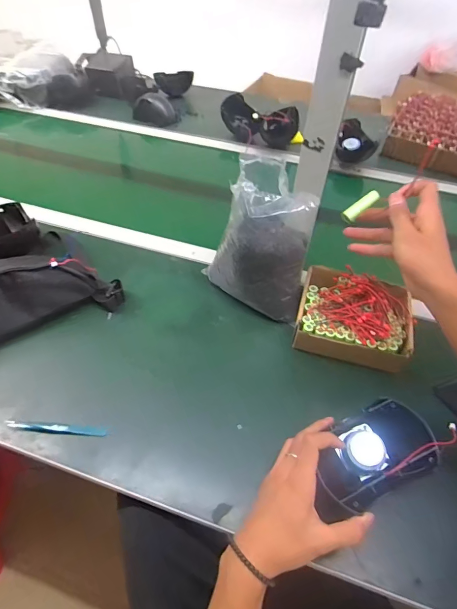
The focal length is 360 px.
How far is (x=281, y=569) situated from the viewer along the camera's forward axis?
0.342 metres

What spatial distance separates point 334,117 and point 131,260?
1.368 feet

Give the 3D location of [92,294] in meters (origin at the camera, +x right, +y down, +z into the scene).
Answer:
(-0.223, -0.017, 0.593)

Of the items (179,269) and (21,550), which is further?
(21,550)

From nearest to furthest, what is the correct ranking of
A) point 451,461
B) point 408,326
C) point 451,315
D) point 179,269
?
1. point 451,315
2. point 451,461
3. point 408,326
4. point 179,269

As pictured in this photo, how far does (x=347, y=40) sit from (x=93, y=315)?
0.506 meters

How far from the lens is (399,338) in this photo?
51.7 cm

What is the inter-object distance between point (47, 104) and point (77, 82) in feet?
0.376

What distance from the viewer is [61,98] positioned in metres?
1.107

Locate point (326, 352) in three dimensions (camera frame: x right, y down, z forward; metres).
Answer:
(0.147, 0.072, 0.542)

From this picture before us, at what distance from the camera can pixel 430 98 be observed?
1150mm

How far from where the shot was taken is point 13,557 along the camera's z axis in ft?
3.127

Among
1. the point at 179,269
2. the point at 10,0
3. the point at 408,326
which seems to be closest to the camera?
the point at 408,326

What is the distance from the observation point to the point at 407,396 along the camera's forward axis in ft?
1.661

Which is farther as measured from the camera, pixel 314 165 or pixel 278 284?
pixel 278 284

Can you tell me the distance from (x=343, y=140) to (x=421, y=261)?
0.653 m

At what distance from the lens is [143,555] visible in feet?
1.448

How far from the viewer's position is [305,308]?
21.39 inches

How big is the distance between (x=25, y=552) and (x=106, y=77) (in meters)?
1.378

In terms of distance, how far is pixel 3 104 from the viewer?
3.585ft

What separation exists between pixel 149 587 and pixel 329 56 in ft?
2.117

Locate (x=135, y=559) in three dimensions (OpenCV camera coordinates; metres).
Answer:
(-0.114, 0.311, 0.441)

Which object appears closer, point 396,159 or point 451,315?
point 451,315
